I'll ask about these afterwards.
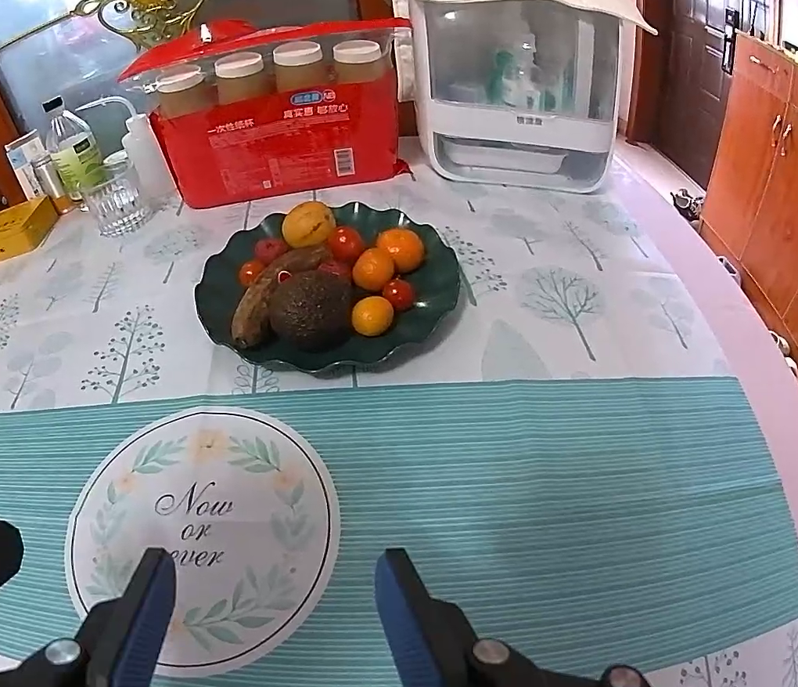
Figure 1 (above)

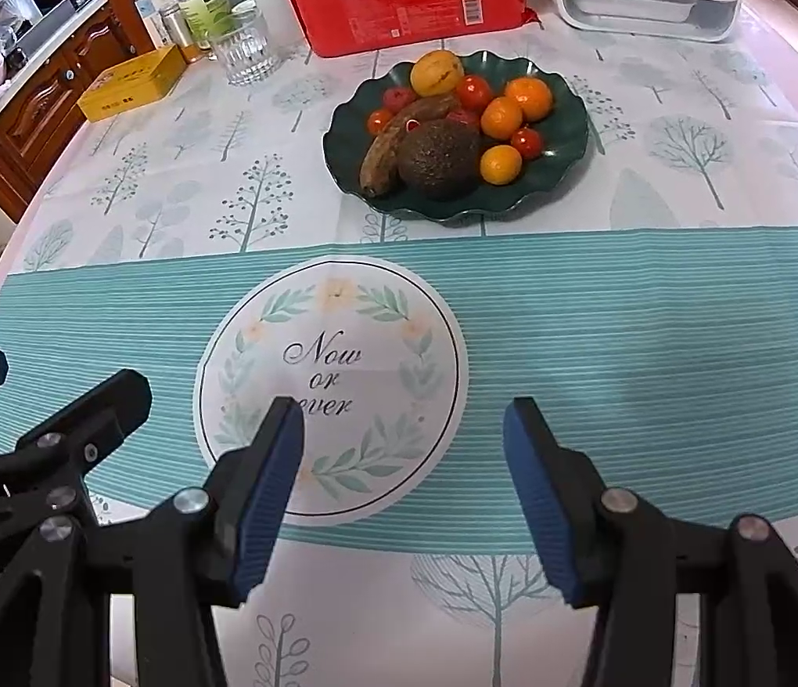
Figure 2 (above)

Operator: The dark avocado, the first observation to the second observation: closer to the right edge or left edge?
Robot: Right edge.
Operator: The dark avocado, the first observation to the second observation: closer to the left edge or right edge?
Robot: Right edge.
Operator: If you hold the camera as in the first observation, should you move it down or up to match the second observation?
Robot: Down.
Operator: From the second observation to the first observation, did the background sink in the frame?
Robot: Yes.
